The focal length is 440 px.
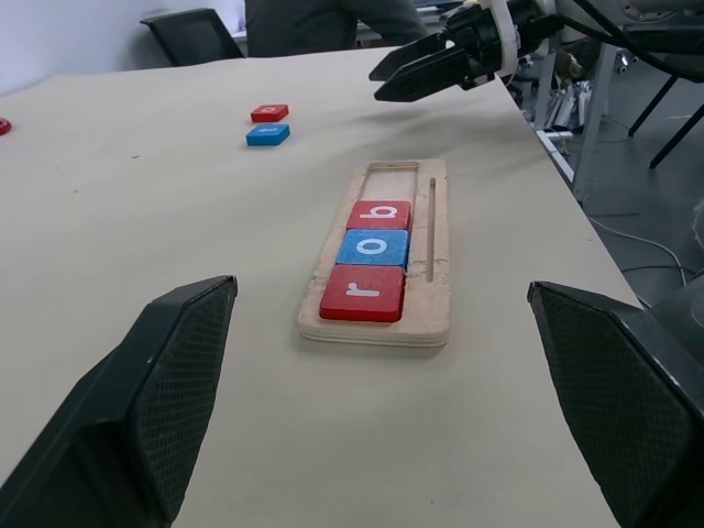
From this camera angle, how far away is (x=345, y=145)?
0.341 m

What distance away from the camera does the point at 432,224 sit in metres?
0.219

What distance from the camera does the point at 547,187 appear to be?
0.841ft

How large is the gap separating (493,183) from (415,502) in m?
0.205

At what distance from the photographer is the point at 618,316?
70 mm

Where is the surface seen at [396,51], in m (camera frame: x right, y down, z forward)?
(0.038, -0.189, 0.372)

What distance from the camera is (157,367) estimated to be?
0.203ft

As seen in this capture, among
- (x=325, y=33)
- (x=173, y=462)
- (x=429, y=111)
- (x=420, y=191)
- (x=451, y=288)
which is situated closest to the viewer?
(x=173, y=462)

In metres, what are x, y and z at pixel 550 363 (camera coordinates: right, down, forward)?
(0.043, 0.021, 0.093)

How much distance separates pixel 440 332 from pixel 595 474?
8.3cm

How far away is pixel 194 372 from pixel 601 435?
7.0 cm

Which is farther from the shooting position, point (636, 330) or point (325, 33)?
point (325, 33)

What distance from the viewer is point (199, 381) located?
0.252 feet

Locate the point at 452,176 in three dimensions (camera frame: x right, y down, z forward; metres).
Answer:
(0.065, -0.059, 0.278)

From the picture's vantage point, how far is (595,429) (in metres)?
0.074

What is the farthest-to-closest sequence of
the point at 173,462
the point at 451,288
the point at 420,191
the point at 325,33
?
1. the point at 325,33
2. the point at 420,191
3. the point at 451,288
4. the point at 173,462

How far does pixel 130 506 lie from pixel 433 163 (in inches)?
10.24

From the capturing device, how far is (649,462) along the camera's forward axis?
0.203 ft

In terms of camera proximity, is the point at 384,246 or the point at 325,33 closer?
the point at 384,246

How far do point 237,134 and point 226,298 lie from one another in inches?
13.29

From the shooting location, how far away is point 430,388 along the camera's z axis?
0.144 meters

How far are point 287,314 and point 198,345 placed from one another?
107 mm

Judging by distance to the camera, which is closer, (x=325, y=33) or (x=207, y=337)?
(x=207, y=337)
